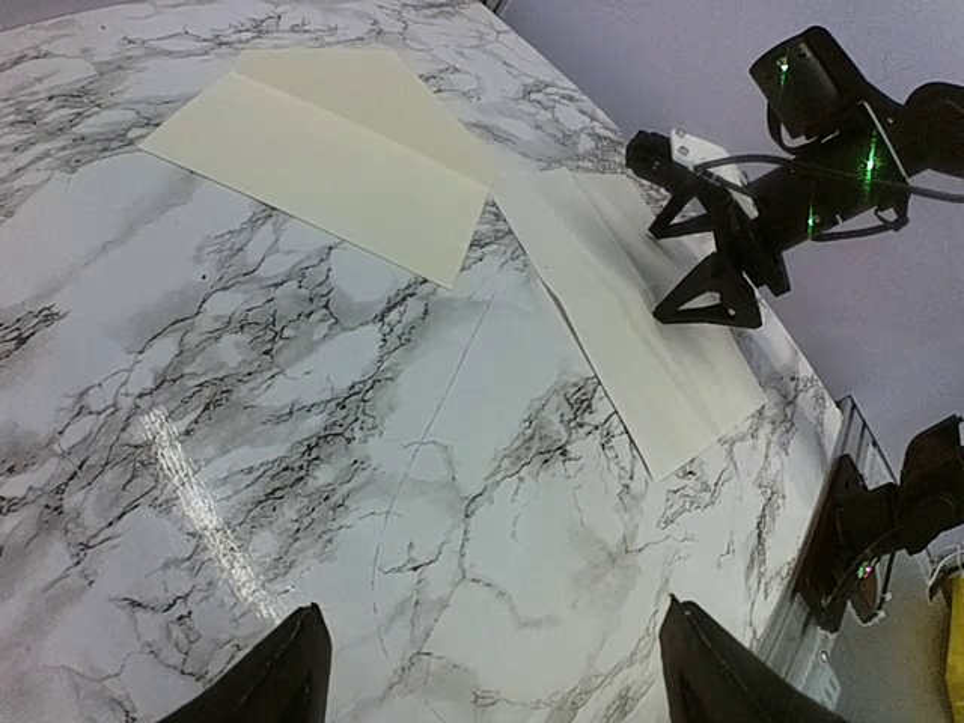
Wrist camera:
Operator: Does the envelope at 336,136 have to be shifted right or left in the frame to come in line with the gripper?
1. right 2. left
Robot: 1. right
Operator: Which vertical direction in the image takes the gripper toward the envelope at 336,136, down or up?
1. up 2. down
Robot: 1. up
